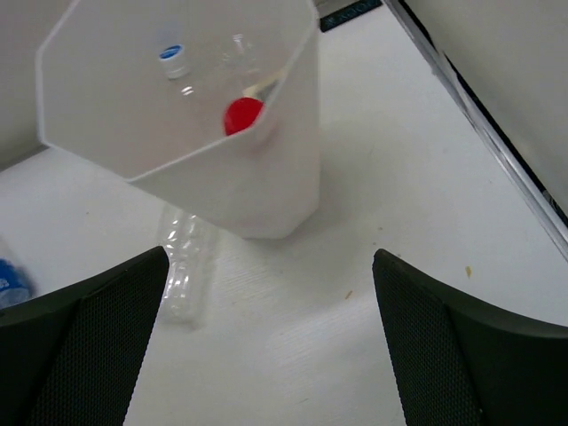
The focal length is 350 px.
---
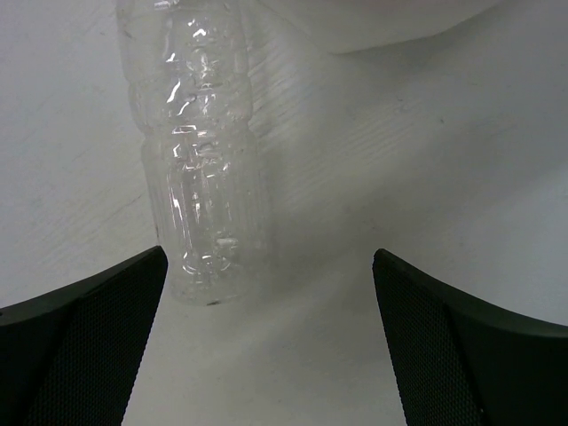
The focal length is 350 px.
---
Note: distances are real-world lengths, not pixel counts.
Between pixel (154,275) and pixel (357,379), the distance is 18.0 cm.
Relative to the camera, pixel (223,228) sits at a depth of 23.1 cm.
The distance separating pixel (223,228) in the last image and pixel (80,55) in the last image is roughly 14.0 cm.
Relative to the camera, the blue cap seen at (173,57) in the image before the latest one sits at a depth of 34.8 cm.
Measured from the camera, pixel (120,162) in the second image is 22.7 cm away.
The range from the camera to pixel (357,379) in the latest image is 25.0 cm.
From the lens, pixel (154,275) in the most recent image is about 13.8 cm away.
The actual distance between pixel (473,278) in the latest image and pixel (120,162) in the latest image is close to 24.3 cm.
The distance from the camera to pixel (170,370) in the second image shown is 26.3 cm.
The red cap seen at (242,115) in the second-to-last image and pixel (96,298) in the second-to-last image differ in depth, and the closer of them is pixel (96,298) in the second-to-last image.
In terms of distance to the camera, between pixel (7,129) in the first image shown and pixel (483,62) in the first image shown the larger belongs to pixel (7,129) in the first image shown.
